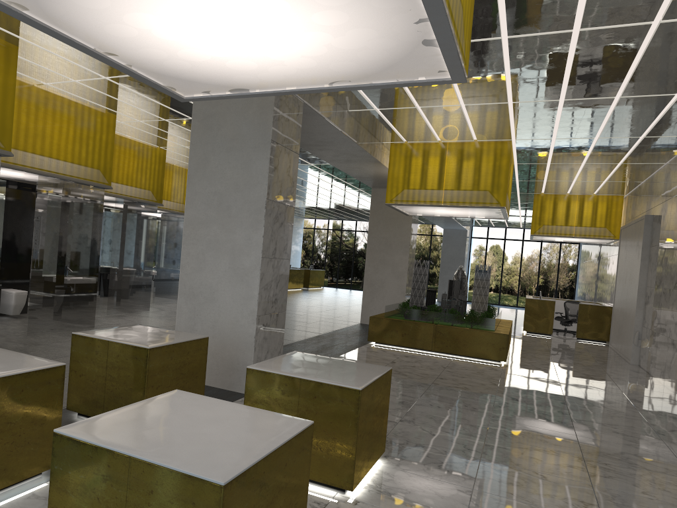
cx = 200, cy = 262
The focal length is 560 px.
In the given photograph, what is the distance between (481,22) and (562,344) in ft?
57.1

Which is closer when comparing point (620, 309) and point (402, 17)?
point (402, 17)

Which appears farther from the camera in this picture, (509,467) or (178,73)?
(509,467)

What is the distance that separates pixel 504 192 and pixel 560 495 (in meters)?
10.3

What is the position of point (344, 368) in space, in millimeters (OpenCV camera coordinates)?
(1681, 1254, 6666)

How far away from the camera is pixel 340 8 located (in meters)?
3.88

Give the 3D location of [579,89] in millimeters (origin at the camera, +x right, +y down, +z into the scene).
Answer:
(6924, -3161, 10316)

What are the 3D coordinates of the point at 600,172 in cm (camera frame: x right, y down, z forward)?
(1270, -287, 1793)

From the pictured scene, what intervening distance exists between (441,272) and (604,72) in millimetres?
34439

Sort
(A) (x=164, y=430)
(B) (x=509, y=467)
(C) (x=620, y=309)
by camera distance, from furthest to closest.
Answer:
(C) (x=620, y=309)
(B) (x=509, y=467)
(A) (x=164, y=430)

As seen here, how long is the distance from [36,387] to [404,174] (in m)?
13.4

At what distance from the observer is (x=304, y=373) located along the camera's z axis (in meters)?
6.21

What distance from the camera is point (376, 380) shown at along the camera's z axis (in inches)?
248

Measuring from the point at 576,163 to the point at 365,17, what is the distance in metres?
16.3

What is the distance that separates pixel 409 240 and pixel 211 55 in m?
18.3

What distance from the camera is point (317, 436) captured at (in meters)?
5.91

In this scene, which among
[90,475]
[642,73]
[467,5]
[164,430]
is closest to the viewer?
[90,475]

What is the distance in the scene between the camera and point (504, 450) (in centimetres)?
777

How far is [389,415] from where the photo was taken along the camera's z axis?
9089 mm

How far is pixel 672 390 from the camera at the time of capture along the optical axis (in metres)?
13.2

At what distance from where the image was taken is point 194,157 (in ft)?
33.8

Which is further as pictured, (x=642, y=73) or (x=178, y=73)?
(x=642, y=73)

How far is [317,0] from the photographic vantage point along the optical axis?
3.78m
